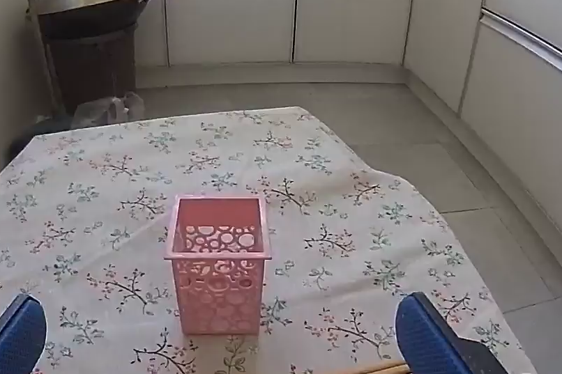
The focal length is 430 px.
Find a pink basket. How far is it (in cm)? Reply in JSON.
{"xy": [217, 292], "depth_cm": 32.7}
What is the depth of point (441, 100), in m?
1.195
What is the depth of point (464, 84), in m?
1.033
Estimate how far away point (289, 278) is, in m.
0.412
